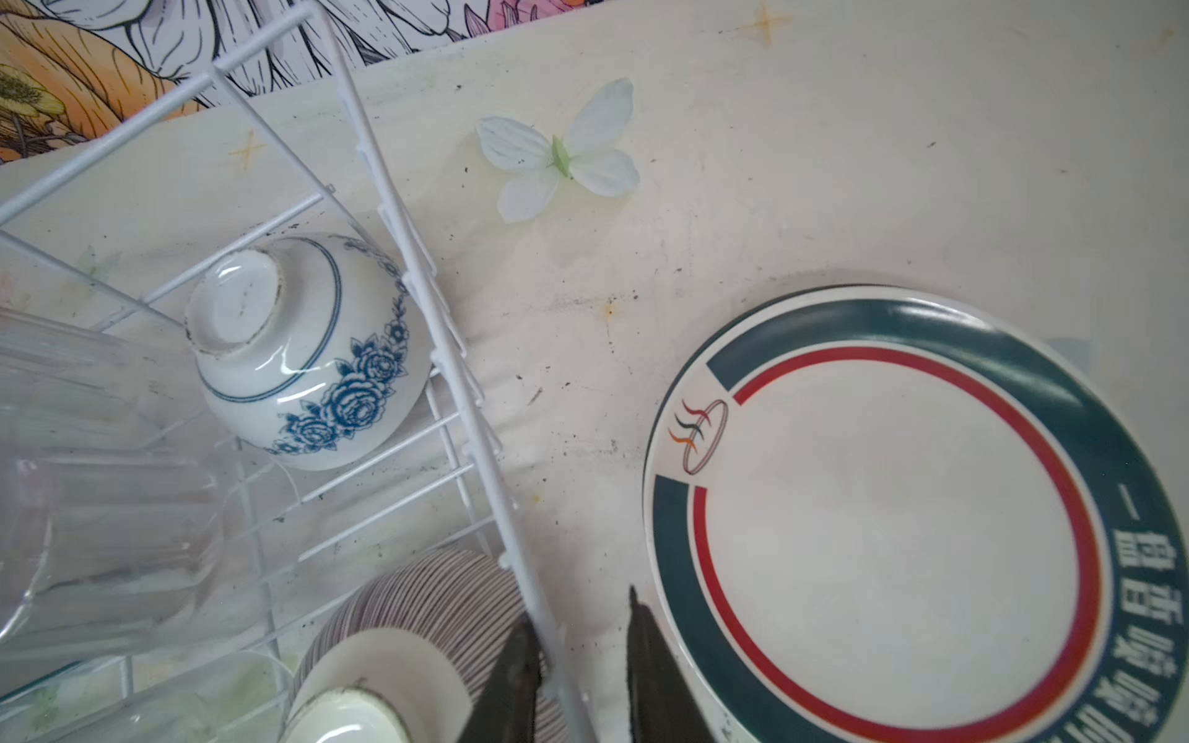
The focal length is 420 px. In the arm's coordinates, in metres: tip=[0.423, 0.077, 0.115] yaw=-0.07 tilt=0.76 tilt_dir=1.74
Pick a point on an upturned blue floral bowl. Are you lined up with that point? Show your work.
Upturned blue floral bowl: at (308, 348)
Spot straight below the gripper: (628, 570)
Error right in the image ≈ -0.118 m
Error up in the image ≈ 0.086 m
Image right, in the arm's axes = (cos(yaw), sin(yaw)) = (cos(-0.07), sin(-0.07)) = (0.998, -0.070)
Image up, in the arm's axes = (-sin(yaw), cos(yaw)) = (0.070, 0.998)
Move = error right · image right + error up · image up = -0.118 · (0.998, -0.070) + 0.086 · (0.070, 0.998) = (-0.112, 0.094) m
New position = tip + move = (0.423, 0.077) + (-0.112, 0.094) = (0.311, 0.171) m
Length of the move = √((-0.112)² + 0.094²) = 0.146 m
Lined up (within 0.02 m)? 0.146 ≥ 0.02, so no
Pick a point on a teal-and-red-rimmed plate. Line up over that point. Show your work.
Teal-and-red-rimmed plate: at (902, 515)
Spot straight below the gripper: (628, 570)
Error right in the image ≈ 0.120 m
Error up in the image ≈ 0.022 m
Image right, in the arm's axes = (cos(yaw), sin(yaw)) = (cos(-0.07), sin(-0.07)) = (0.998, -0.070)
Image up, in the arm's axes = (-sin(yaw), cos(yaw)) = (0.070, 0.998)
Move = error right · image right + error up · image up = 0.120 · (0.998, -0.070) + 0.022 · (0.070, 0.998) = (0.121, 0.014) m
New position = tip + move = (0.423, 0.077) + (0.121, 0.014) = (0.544, 0.091) m
Length of the move = √(0.121² + 0.014²) = 0.122 m
Lined up already (within 0.02 m)? 0.122 ≥ 0.02, so no
